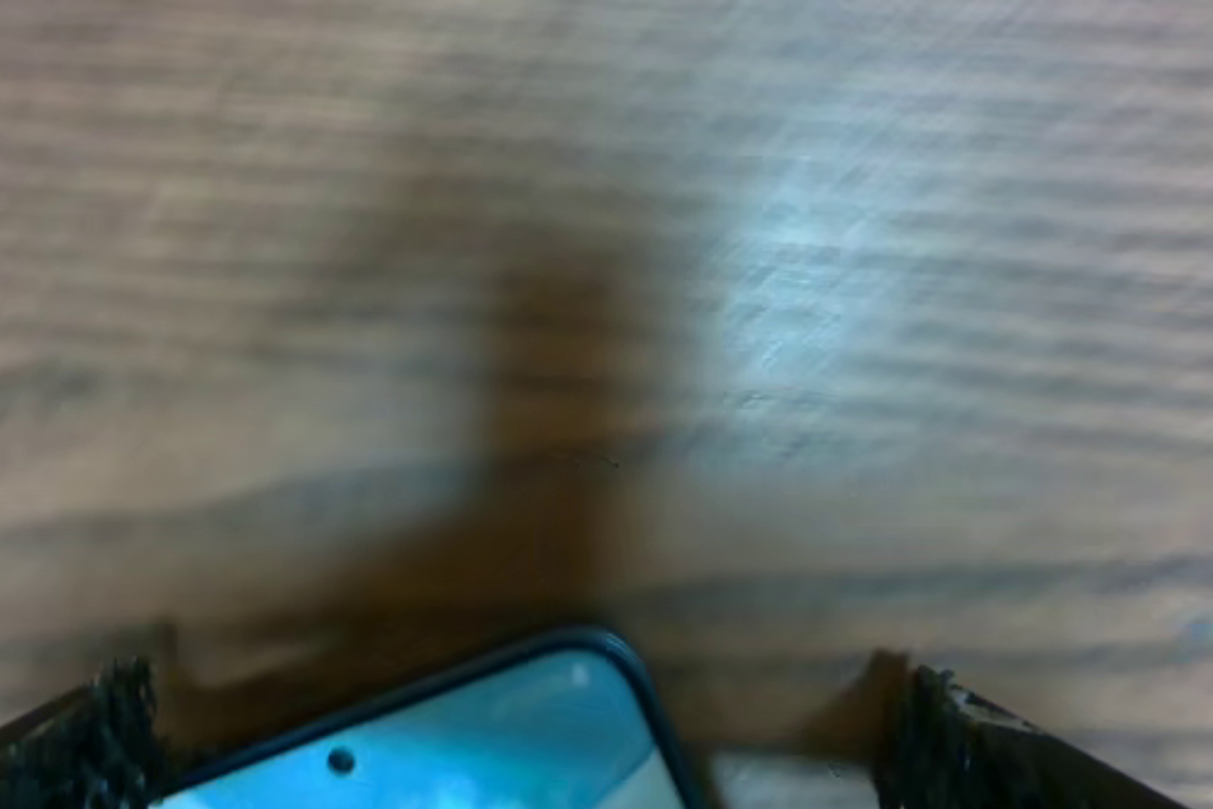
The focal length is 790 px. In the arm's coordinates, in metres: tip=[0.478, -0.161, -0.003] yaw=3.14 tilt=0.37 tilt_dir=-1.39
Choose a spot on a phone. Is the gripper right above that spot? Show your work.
Phone: at (505, 771)
Going straight down, the gripper lands at: (523, 715)
Offset right in the image ≈ -0.003 m
Offset up in the image ≈ -0.007 m
Image right, in the arm's axes = (cos(yaw), sin(yaw)) = (cos(3.14), sin(3.14)) = (-1.000, 0.002)
Image up, in the arm's axes = (-sin(yaw), cos(yaw)) = (-0.002, -1.000)
Move = offset right × image right + offset up × image up = -0.003 × (-1.000, 0.002) + (-0.007) × (-0.002, -1.000) = (0.003, 0.007) m
New position = tip + move = (0.478, -0.161) + (0.003, 0.007) = (0.481, -0.154) m
Length of the move = √(0.003² + 0.007²) = 0.008 m
Lined up (within 0.02 m)? 0.008 < 0.02, so yes
